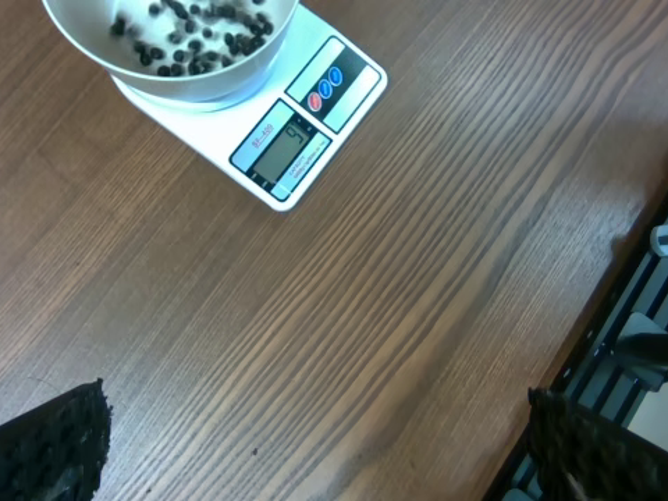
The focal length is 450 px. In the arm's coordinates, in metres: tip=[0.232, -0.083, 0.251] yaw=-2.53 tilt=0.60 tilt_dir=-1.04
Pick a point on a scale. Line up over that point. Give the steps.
Scale: pixel (273, 130)
Spot straight below the gripper: (305, 341)
Gap right in the picture ≈ -0.029 m
Gap up in the picture ≈ 0.166 m
Picture right, in the arm's axes = (cos(yaw), sin(yaw)) = (cos(-2.53), sin(-2.53)) = (-0.819, -0.574)
Picture up, in the arm's axes = (-sin(yaw), cos(yaw)) = (0.574, -0.819)
Move = gap right · picture right + gap up · picture up = -0.029 · (-0.819, -0.574) + 0.166 · (0.574, -0.819) = (0.119, -0.119) m
New position = tip + move = (0.232, -0.083) + (0.119, -0.119) = (0.351, -0.202) m
Distance to move = √(0.119² + (-0.119)²) = 0.168 m
Lined up to begin with (within 0.02 m)? 0.168 ≥ 0.02, so no
